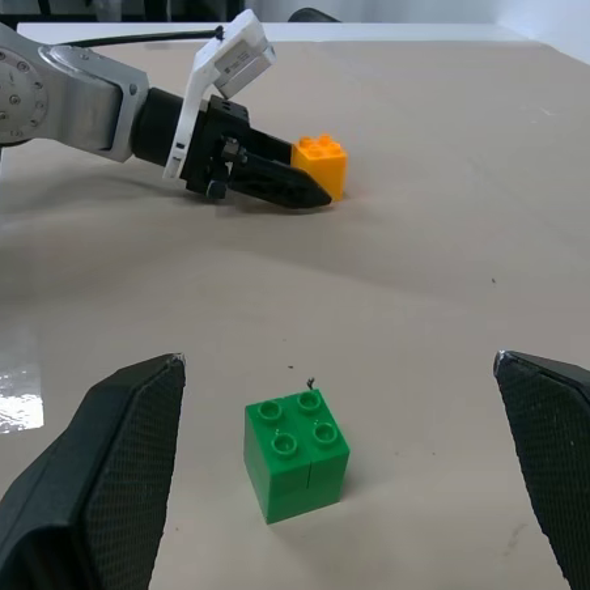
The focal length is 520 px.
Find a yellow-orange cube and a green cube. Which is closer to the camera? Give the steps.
Yellow-orange cube: at (322, 164), depth: about 35.8 cm
Green cube: at (295, 458), depth: about 18.5 cm
Depths: 18.5 < 35.8
Closer: green cube
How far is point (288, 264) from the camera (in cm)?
32.4
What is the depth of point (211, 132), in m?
0.332
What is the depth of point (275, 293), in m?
0.303
